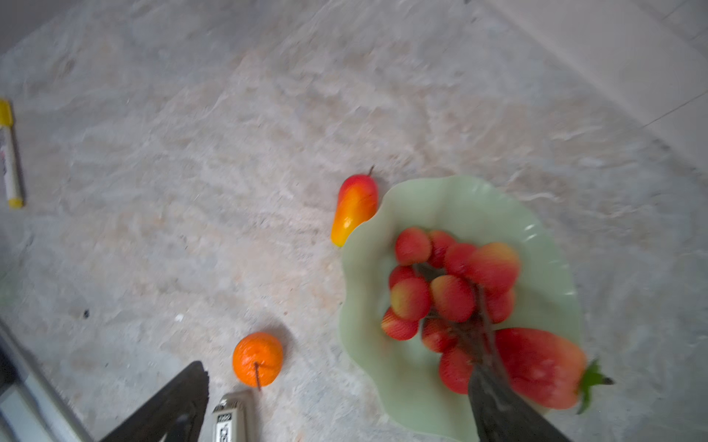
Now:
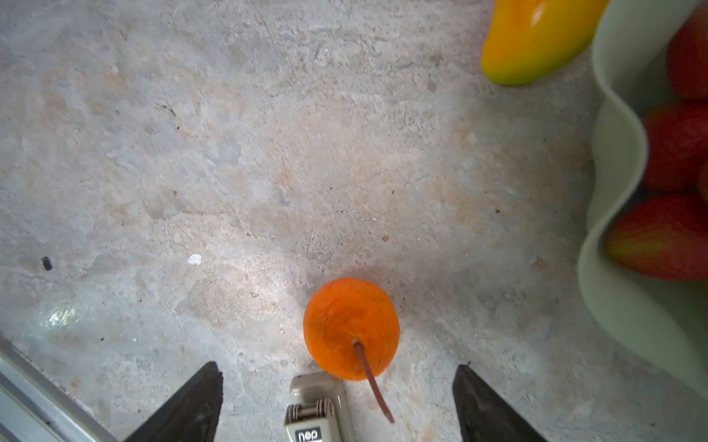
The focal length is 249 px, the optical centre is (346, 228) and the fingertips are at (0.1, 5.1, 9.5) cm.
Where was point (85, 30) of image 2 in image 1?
[149, 197]
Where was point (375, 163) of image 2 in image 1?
[284, 274]
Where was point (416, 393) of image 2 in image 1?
[294, 407]
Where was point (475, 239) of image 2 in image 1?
[330, 317]
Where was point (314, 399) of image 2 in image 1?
[232, 402]
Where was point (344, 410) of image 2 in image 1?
[250, 414]
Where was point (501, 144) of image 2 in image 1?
[343, 271]
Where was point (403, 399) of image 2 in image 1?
[286, 410]
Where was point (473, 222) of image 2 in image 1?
[329, 308]
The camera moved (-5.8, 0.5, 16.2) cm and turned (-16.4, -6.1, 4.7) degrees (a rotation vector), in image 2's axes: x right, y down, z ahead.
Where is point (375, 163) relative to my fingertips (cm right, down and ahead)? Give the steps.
Match in image 1: (284, 274)
Lens distortion: small
Corrected for the turn = (284, 274) rotated by (16.4, 6.1, -4.7) degrees = (313, 206)
Shift in x = 313 - 375 = -62 px
Pixels from centre = 313 - 346 = -33 px
Depth = (focal length · move right - pixels from centre · move ahead) / shift = (249 · (-5.8) - (-33) · 16.2) / (-62) = (-1444.2 - (-534.6)) / (-62) = -909.6 / (-62) = 14.7 cm
Right of the camera ≈ 1.7 cm
Down from the camera ≈ -3.6 cm
From the fingertips = (right, down, depth) - fingertips = (1.7, -3.6, 14.7) - (0.1, 5.1, 9.5) = (1.6, -8.7, 5.2) cm
Is that point where the fingertips would close? no
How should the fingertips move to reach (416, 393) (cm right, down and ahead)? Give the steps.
Match in image 1: (294, 407)
Lens distortion: small
Corrected for the turn = (294, 407) rotated by (16.4, 6.1, -4.7) degrees = (336, 316)
Shift in x = 336 - 416 = -80 px
Pixels from centre = 336 - 346 = -10 px
Depth = (focal length · move right - pixels from centre · move ahead) / shift = (249 · (-5.8) - (-10) · 16.2) / (-80) = (-1444.2 - (-162)) / (-80) = -1282.2 / (-80) = 16.0 cm
Right of the camera ≈ 4.6 cm
Down from the camera ≈ 10.0 cm
From the fingertips = (right, down, depth) - fingertips = (4.6, 10.0, 16.0) - (0.1, 5.1, 9.5) = (4.5, 4.9, 6.5) cm
Is that point where the fingertips would close? no
